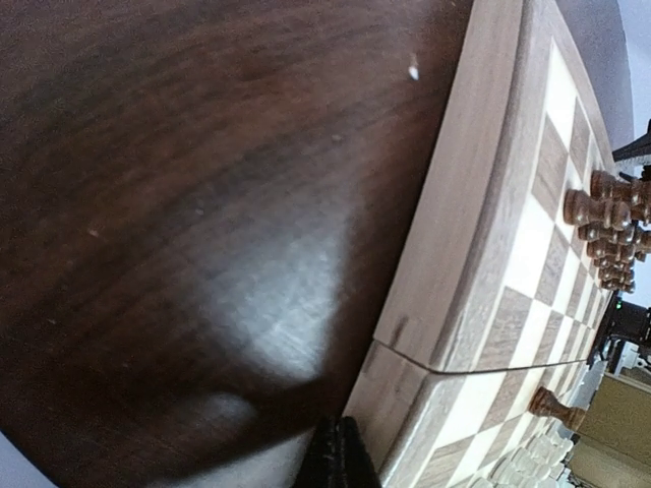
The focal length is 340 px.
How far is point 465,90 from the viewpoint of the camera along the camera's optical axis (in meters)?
0.09

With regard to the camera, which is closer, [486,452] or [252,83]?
[252,83]

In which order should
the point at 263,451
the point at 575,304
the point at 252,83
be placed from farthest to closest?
the point at 575,304 > the point at 263,451 > the point at 252,83

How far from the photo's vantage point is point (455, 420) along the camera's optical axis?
100mm

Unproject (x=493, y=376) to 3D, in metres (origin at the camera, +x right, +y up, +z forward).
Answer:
(0.058, -0.045, 0.111)

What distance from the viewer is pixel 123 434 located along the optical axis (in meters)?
0.06

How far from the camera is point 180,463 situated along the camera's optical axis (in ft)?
0.24

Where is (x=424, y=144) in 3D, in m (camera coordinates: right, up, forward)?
(0.027, 0.033, 0.097)

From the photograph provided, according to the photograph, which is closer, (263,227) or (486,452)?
(263,227)

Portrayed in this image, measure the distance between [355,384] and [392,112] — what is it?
0.265 ft

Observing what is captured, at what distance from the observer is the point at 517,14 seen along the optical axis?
0.08 meters

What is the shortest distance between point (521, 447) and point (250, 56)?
26.7 centimetres

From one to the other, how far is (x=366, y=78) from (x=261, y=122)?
3.2cm

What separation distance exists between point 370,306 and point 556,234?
0.09 m

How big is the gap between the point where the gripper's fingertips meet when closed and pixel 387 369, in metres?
0.02

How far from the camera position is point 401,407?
87 millimetres

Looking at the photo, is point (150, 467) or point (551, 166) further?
point (551, 166)

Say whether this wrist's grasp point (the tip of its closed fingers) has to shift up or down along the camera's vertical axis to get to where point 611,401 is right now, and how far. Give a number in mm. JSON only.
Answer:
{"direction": "down", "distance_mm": 528}

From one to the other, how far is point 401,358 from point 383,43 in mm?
87

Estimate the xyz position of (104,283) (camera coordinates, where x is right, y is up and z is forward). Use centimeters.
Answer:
(-4.5, -0.6, 5.6)

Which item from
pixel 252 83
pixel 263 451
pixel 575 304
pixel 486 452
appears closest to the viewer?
pixel 252 83

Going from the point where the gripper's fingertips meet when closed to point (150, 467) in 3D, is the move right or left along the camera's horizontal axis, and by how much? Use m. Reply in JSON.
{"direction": "left", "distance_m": 0.049}

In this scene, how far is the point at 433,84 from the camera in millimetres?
94

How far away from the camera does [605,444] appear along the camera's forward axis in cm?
98.0

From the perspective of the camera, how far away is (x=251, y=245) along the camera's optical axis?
73mm

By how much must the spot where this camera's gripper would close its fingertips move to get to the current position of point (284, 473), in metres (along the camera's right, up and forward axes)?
(-0.017, -0.018, 0.002)
